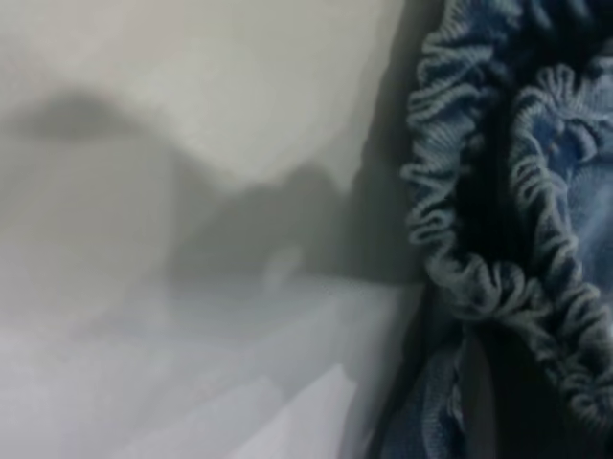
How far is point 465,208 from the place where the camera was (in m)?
0.135

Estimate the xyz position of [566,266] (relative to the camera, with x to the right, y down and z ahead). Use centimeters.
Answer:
(5.2, 0.6, 12.1)

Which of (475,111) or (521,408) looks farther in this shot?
(475,111)

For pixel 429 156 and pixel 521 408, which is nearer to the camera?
pixel 521 408

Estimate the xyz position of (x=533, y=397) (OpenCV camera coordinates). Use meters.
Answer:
(0.038, 0.027, 0.101)

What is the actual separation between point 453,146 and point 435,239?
0.070 ft

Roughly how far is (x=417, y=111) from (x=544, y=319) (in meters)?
0.052

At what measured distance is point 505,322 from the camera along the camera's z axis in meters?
0.125

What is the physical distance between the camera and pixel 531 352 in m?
0.116

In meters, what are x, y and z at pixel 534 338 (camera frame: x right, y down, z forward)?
(0.045, 0.021, 0.119)

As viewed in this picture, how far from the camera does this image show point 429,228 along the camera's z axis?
131mm

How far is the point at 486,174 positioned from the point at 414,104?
0.023 meters

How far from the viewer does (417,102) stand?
130 millimetres

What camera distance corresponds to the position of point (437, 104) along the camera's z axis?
0.424ft

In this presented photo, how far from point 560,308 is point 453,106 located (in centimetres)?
4.9

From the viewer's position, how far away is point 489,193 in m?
0.134

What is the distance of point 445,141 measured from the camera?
131 mm

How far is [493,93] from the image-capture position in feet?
0.435

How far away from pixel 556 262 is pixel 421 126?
4.0cm
